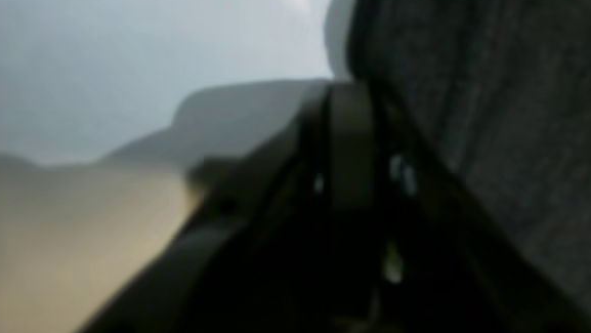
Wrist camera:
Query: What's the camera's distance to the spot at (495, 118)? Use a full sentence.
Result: The spot at (495, 118) has a depth from the camera of 12.3 cm.
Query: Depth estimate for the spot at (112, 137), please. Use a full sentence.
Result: The distance between the lens and the spot at (112, 137) is 11.6 cm.
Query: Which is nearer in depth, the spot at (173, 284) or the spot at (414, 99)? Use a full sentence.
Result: Comparing the spot at (173, 284) and the spot at (414, 99), the smaller distance from the camera belongs to the spot at (173, 284).
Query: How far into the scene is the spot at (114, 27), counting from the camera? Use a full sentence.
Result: The estimated depth of the spot at (114, 27) from the camera is 11.2 cm.
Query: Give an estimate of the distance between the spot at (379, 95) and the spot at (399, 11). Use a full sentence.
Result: distance from the spot at (379, 95) to the spot at (399, 11) is roughly 1.8 cm
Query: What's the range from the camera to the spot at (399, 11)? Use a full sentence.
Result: As far as I can tell, the spot at (399, 11) is 11.2 cm from the camera.
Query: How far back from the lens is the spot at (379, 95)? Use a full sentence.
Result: The distance from the camera to the spot at (379, 95) is 11.1 cm.
